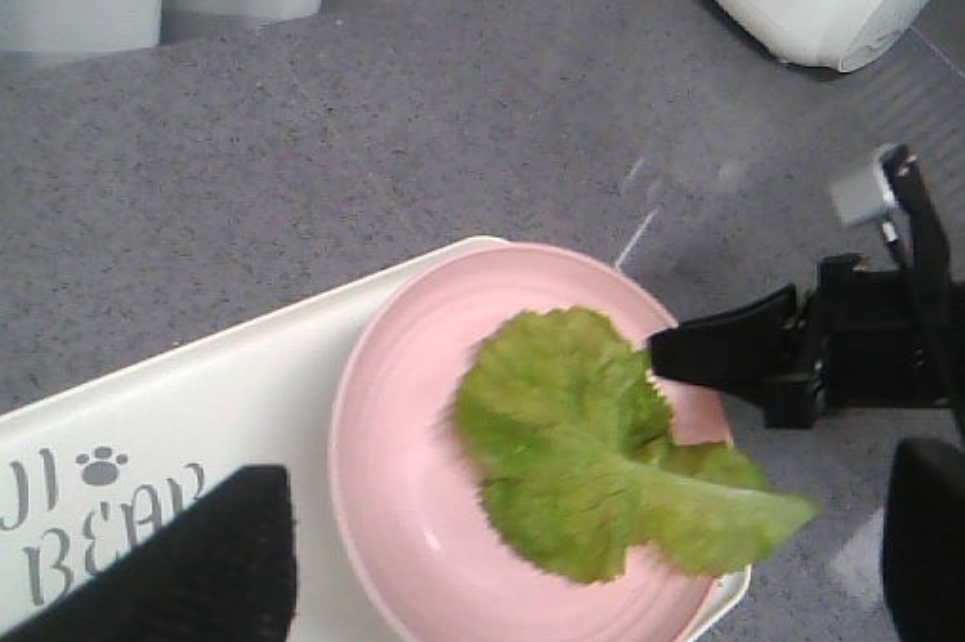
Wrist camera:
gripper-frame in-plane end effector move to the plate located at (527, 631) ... Left by 0.02 m, then down by 0.22 m.
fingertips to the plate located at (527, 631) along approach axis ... 0.22 m.
